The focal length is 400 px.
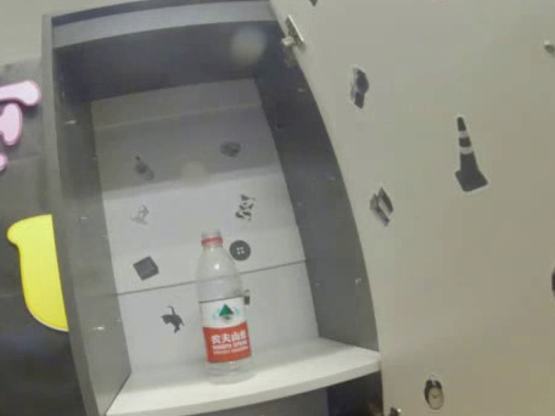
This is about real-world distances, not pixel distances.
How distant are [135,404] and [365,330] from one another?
308mm

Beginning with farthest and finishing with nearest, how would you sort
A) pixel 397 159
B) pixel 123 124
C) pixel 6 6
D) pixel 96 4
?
pixel 6 6 → pixel 123 124 → pixel 96 4 → pixel 397 159

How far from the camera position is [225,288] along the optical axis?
1.518ft

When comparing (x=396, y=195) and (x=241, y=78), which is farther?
(x=241, y=78)

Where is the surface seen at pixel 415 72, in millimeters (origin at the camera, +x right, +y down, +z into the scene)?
(126, -129, 303)

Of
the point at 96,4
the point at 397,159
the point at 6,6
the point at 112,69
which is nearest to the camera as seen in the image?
the point at 397,159

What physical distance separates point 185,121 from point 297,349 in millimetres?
513

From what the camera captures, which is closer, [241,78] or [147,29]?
[147,29]

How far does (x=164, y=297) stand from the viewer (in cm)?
61.7

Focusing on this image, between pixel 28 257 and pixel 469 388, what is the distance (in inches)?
30.66

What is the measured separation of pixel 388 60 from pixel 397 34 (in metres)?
0.03

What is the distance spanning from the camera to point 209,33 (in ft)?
1.75

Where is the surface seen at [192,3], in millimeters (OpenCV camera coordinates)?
(-101, -352, 503)

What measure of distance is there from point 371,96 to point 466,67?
0.14 metres

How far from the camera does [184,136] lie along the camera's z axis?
2.338ft

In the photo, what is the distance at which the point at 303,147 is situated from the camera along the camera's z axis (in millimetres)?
614

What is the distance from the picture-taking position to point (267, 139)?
0.75m

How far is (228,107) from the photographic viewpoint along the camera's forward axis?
2.472ft

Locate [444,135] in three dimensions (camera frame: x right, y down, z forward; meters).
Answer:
(0.139, -0.066, 0.292)

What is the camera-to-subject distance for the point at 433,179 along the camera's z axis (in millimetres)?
315

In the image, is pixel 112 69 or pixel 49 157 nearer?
pixel 49 157

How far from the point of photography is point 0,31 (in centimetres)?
165.1

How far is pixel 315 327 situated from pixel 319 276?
0.372 ft
